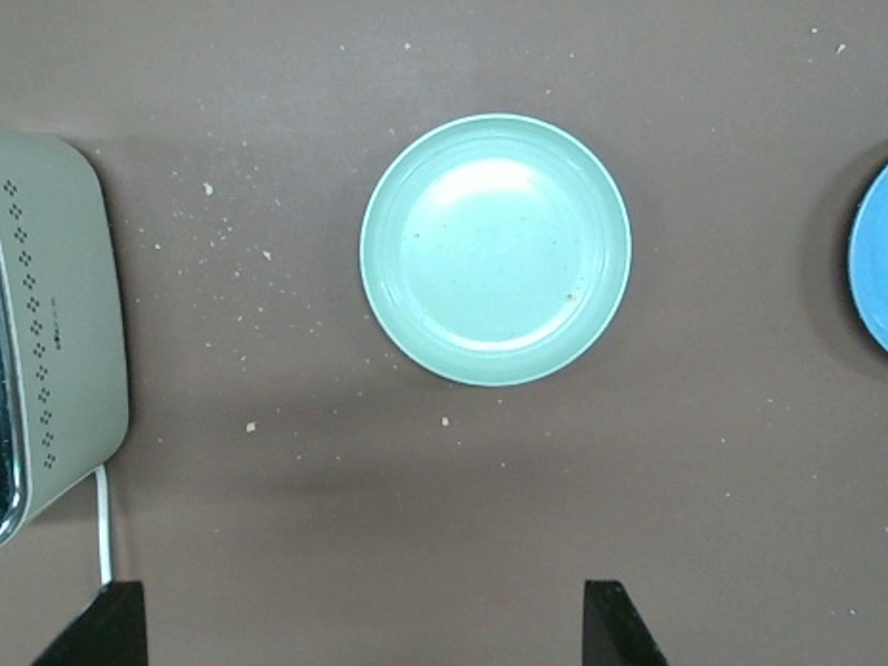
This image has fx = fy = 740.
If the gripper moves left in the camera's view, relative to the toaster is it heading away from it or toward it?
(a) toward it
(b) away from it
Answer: a
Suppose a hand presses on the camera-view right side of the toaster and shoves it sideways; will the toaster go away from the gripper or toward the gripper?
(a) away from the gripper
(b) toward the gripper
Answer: a
